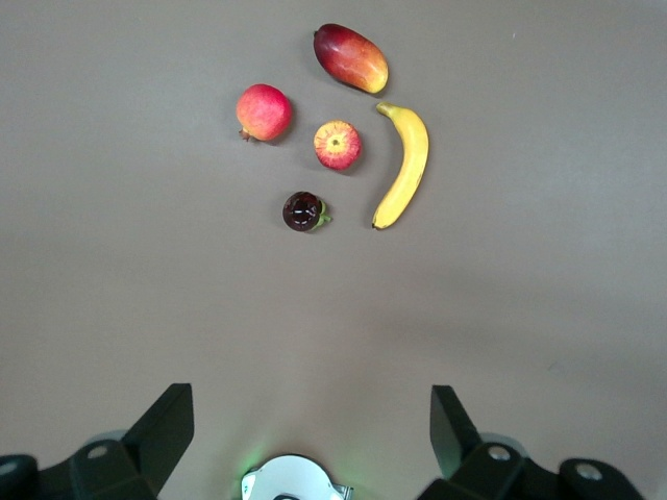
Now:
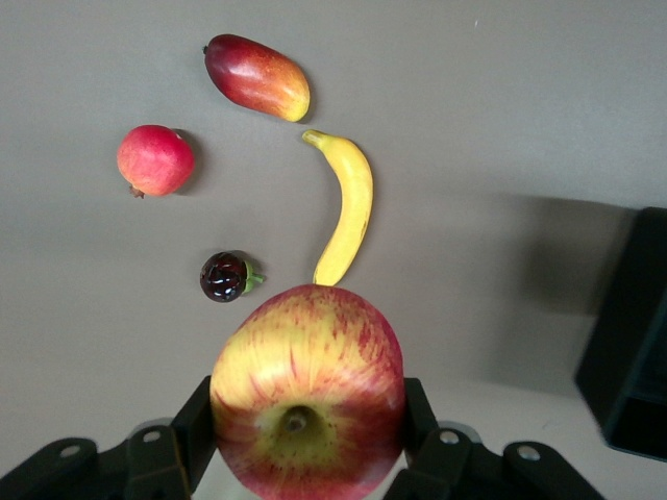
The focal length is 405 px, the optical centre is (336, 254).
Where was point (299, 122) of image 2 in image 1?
[376, 95]
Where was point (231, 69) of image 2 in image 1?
[334, 47]
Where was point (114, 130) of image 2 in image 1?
[229, 91]
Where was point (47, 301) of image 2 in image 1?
[146, 226]
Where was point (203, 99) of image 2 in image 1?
[303, 73]
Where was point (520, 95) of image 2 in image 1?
[544, 90]
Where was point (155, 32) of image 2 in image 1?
[275, 21]
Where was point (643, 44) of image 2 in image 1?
[636, 60]
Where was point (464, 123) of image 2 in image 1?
[500, 108]
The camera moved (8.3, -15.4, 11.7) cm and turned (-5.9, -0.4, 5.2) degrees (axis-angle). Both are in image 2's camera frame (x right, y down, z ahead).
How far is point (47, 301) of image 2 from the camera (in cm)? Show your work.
In image 1: (146, 226)
Lens distortion: small
Corrected for the turn = (146, 226) rotated by (5.9, 0.4, -5.2) degrees = (144, 201)
Parallax in y = 201 - 301 = -100 px
Pixels from centre = 201 - 254 = -53 px
Depth = (focal length * move down - pixels from centre * move ahead) / parallax = (405 * (-15.4) - (-53) * 11.7) / (-100) = (-6237 - (-620.1)) / (-100) = -5616.9 / (-100) = 56.2 cm
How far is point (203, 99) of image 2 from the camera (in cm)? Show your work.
In image 1: (303, 73)
Lens distortion: small
Corrected for the turn = (303, 73) rotated by (5.9, 0.4, -5.2) degrees = (285, 24)
Parallax in x = 285 - 203 = 82 px
Pixels from centre = 285 - 336 = -51 px
Depth = (focal length * move right - pixels from centre * move ahead) / parallax = (405 * 8.3 - (-51) * 11.7) / 82 = (3361.5 - (-596.7)) / 82 = 3958.2 / 82 = 48.3 cm
